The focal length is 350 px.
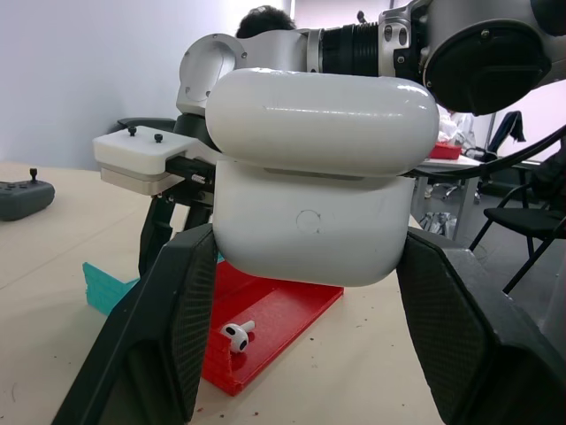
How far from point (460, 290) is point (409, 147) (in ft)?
0.102

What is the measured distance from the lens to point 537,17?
0.200m

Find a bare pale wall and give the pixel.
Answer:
[87,79]

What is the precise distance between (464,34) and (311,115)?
0.617 feet

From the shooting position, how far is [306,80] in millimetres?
78

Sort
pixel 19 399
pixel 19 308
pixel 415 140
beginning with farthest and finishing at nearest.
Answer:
1. pixel 19 308
2. pixel 19 399
3. pixel 415 140

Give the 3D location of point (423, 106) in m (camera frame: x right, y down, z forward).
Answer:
(0.031, -0.023, 0.075)

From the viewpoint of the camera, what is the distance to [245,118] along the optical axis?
0.076 metres

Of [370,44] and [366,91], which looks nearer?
[366,91]

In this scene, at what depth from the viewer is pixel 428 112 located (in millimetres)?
75

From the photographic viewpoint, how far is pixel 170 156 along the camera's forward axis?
0.635 ft

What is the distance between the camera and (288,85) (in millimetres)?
77

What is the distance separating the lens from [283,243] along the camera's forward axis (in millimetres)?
87

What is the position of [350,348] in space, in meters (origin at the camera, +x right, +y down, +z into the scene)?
(0.050, 0.097, 0.251)

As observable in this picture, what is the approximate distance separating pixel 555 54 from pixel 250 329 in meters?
0.264

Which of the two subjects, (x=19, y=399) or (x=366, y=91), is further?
(x=19, y=399)

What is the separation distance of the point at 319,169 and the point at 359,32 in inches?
8.11

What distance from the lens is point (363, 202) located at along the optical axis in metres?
0.085
